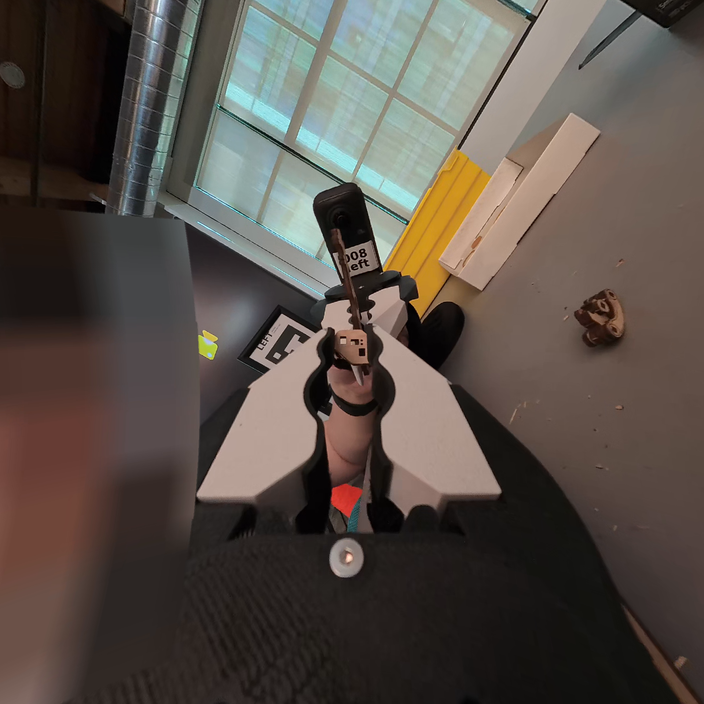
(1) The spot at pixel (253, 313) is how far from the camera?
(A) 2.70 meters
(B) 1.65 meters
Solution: B
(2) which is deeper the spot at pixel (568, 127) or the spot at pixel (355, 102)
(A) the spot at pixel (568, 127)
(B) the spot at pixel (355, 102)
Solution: B
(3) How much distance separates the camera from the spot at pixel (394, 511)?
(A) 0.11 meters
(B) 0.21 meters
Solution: B
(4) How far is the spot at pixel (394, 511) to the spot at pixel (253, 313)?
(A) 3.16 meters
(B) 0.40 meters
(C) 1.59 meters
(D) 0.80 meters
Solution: C
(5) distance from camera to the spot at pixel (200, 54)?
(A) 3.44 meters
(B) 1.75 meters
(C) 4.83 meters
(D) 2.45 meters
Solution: D
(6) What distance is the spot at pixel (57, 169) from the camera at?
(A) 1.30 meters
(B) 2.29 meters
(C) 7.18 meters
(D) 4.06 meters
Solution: B
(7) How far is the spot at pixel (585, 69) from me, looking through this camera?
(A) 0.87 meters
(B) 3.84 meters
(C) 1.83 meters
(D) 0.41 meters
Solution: D
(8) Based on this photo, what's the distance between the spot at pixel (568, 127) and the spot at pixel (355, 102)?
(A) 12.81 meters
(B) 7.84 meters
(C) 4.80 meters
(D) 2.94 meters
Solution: D
